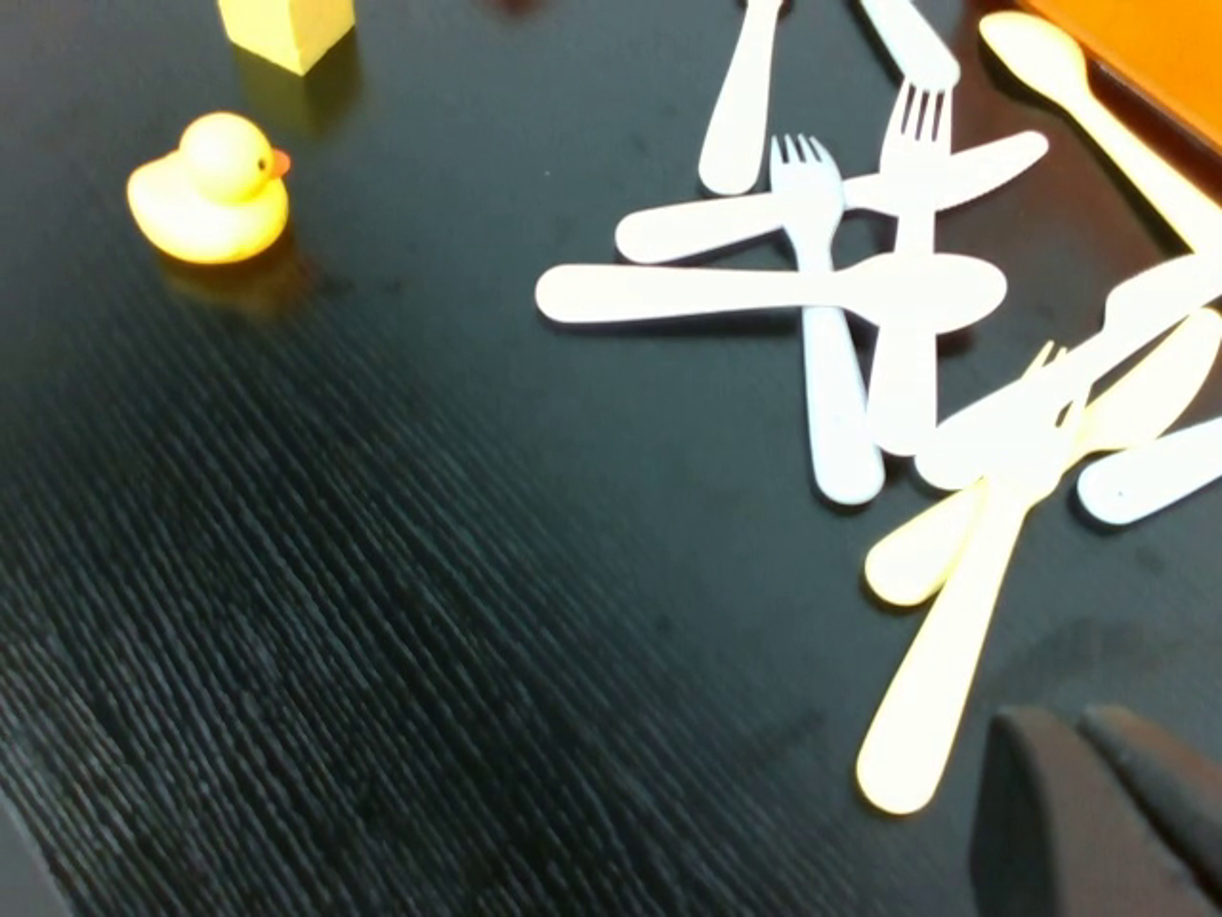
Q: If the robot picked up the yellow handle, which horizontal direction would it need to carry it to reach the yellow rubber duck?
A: left
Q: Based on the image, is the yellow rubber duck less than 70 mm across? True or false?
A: true
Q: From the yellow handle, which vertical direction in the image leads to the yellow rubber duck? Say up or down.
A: up
